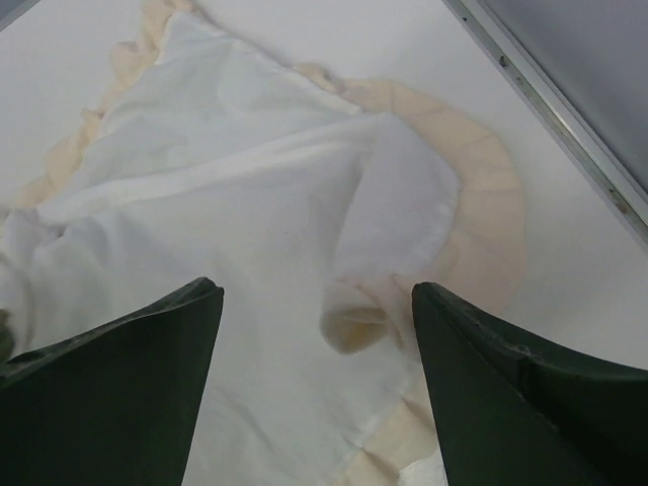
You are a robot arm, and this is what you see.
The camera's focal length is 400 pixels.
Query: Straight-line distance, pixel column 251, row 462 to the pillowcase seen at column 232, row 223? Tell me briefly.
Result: Just about 0.189 metres.
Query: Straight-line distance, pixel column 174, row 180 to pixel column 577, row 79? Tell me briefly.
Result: Just about 0.343 metres.
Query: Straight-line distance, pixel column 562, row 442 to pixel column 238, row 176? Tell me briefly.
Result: Just about 0.308 metres.
